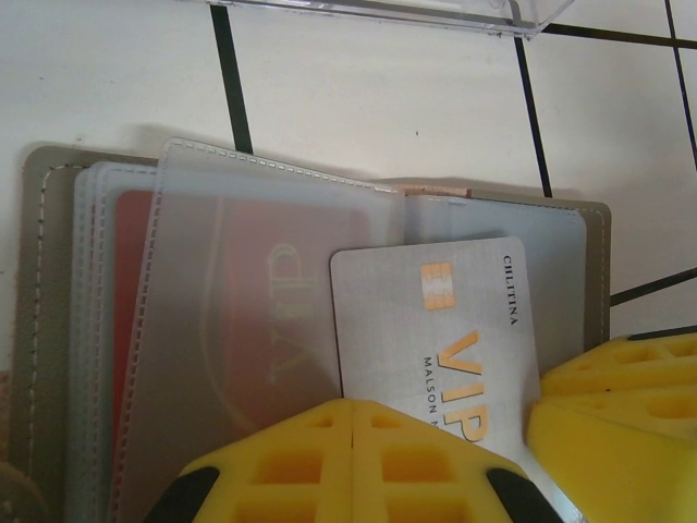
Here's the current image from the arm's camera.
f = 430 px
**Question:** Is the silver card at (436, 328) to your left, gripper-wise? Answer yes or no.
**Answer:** No.

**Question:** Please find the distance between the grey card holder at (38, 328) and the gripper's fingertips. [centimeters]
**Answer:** Distance is 6.3 cm.

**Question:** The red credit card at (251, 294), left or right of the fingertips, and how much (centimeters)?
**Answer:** My estimate is 2.1 cm to the left.

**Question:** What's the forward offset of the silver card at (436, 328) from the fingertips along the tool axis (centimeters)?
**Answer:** Roughly 1.8 cm.

